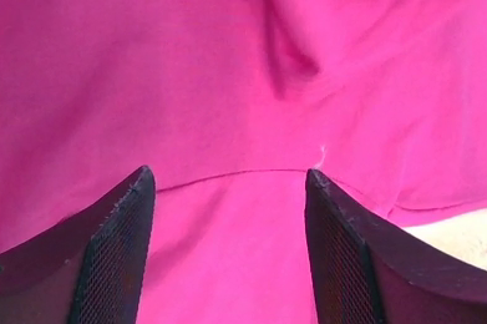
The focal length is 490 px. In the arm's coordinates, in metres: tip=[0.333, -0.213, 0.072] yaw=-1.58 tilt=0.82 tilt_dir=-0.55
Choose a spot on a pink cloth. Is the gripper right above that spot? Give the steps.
Pink cloth: at (238, 3)
Where the gripper would land: (159, 144)
Gap right in the picture ≈ 0.036 m
Gap up in the picture ≈ 0.057 m
Picture right, in the arm's axes = (cos(yaw), sin(yaw)) = (cos(-1.58), sin(-1.58)) = (-0.009, -1.000)
Picture up, in the arm's axes = (-sin(yaw), cos(yaw)) = (1.000, -0.009)
Move = gap right × picture right + gap up × picture up = 0.036 × (-0.009, -1.000) + 0.057 × (1.000, -0.009) = (0.057, -0.037) m
New position = tip + move = (0.333, -0.213) + (0.057, -0.037) = (0.390, -0.250) m
Length of the move = √(0.057² + (-0.037)²) = 0.068 m
Lined up (within 0.02 m)? 0.068 ≥ 0.02, so no
